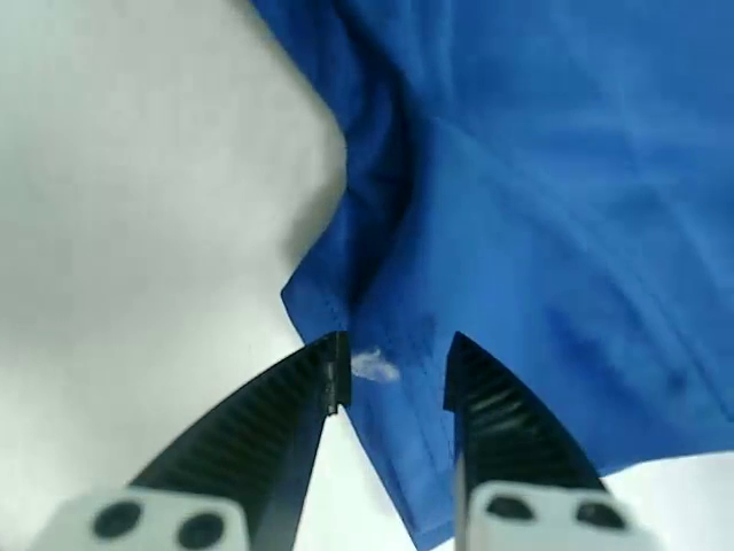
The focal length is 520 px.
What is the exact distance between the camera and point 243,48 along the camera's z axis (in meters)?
0.132

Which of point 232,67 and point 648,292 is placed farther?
point 648,292

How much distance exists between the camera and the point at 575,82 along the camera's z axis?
0.445 ft

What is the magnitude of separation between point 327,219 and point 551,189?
6.3cm

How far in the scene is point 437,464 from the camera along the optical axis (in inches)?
6.55

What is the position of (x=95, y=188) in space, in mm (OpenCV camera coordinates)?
(-78, -24, 143)

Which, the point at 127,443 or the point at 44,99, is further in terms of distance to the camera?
the point at 127,443

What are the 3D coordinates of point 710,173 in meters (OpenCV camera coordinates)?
(0.092, -0.028, 0.144)

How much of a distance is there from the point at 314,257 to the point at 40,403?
0.101 m

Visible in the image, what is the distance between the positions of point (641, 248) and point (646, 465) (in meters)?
0.077

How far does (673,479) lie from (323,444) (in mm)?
120

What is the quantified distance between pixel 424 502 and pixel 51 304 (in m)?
0.131

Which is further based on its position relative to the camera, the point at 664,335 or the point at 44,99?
the point at 664,335

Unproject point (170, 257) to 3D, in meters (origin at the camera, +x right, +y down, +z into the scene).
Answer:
(-0.060, -0.005, 0.150)

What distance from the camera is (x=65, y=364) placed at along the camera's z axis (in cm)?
16.0

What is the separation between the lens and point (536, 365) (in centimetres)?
15.7

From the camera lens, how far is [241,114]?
0.137 metres

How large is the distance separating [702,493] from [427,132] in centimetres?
15.7

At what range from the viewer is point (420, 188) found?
5.42 inches

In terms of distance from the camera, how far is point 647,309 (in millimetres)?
156

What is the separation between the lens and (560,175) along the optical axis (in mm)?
145
